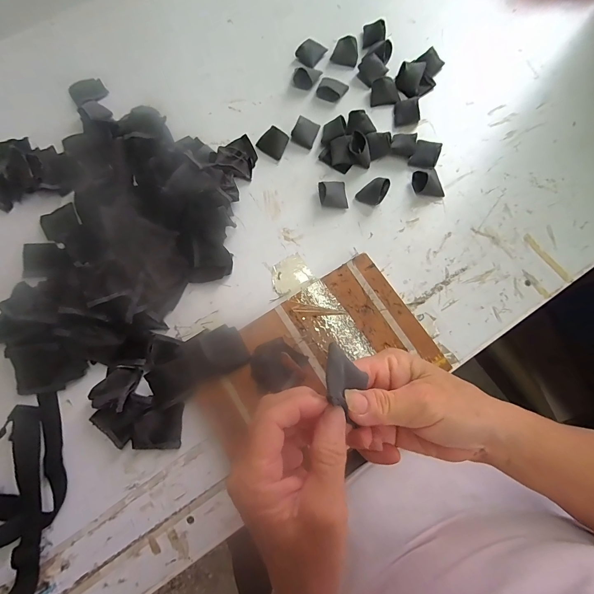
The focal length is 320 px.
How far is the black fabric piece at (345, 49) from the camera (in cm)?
50.8
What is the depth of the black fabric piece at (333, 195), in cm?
43.5
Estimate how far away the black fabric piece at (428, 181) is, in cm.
44.0
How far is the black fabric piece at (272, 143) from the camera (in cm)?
46.7
